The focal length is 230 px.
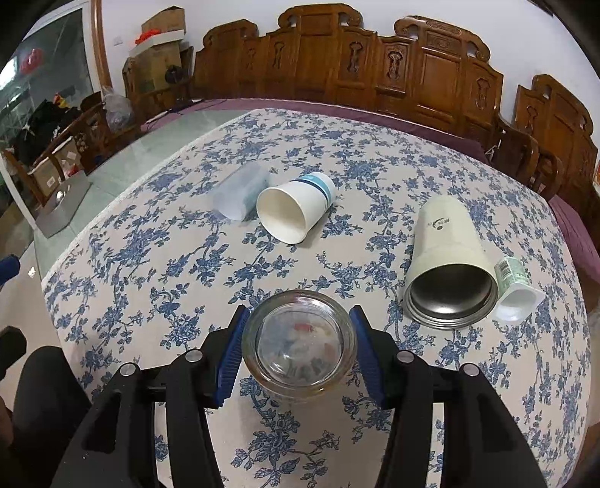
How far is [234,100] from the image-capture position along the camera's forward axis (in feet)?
4.305

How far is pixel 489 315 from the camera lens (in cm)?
19.6

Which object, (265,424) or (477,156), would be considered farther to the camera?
(477,156)

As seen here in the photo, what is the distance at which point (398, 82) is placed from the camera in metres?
0.930

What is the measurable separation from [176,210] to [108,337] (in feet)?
0.718

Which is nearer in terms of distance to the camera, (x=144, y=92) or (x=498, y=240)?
(x=498, y=240)

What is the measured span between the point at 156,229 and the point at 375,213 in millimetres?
326

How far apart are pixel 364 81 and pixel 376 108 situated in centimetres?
17.1

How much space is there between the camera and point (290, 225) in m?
0.268

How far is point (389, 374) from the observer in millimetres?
69

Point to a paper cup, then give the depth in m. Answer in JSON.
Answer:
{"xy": [296, 209], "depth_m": 0.246}

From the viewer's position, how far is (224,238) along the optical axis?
288 millimetres

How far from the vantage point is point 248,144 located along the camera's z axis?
0.484 meters

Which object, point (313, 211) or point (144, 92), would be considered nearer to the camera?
point (313, 211)

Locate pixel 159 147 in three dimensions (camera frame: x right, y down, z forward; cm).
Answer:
(-41.0, -28.7, 55.3)

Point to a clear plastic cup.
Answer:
(240, 191)

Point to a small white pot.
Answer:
(516, 289)

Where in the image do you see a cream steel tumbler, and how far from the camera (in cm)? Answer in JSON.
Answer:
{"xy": [447, 271], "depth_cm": 20.7}

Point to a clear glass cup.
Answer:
(299, 345)

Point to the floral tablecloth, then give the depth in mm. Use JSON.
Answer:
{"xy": [186, 263], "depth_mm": 261}

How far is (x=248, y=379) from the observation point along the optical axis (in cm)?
17.4

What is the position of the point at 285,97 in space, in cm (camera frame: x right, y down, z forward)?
(-9.2, -91.5, 125.3)

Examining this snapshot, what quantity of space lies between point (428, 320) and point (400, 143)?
0.451m
